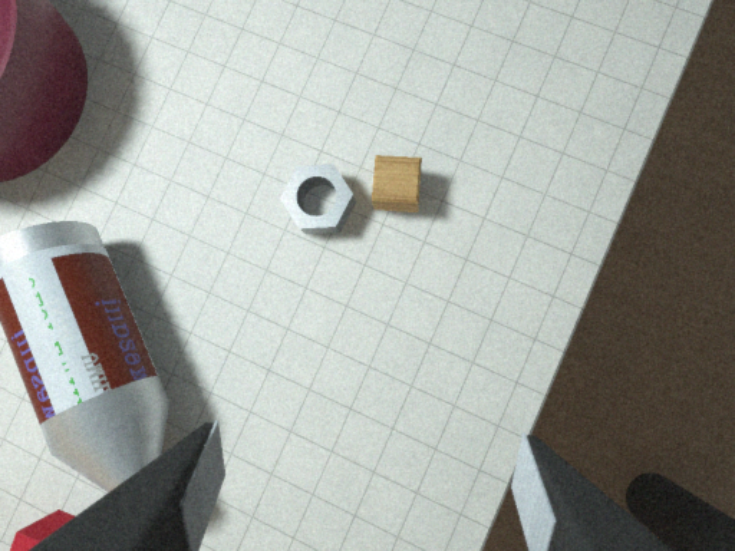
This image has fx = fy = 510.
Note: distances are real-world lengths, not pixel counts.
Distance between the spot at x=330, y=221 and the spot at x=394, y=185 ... 43 millimetres
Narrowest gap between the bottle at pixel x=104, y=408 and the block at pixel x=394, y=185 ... 158 millimetres
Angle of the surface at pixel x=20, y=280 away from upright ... 85 degrees
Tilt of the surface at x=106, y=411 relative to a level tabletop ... 32 degrees
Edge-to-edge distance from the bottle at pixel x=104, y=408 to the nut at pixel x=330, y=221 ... 110 millimetres
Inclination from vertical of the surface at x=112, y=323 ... 22 degrees
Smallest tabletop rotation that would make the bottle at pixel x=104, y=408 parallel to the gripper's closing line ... 62 degrees
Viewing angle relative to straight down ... 7 degrees
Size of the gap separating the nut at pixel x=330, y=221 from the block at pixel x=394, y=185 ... 12 millimetres
